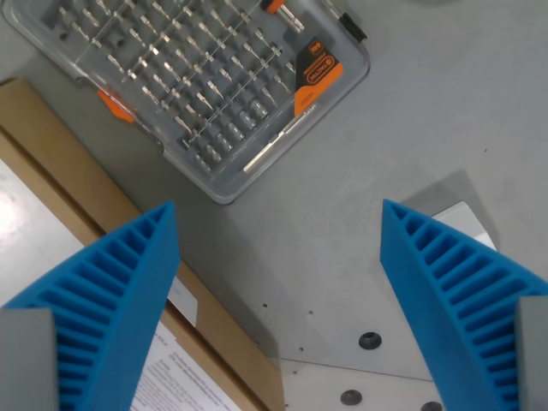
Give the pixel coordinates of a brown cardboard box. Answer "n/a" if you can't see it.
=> (x=77, y=184)
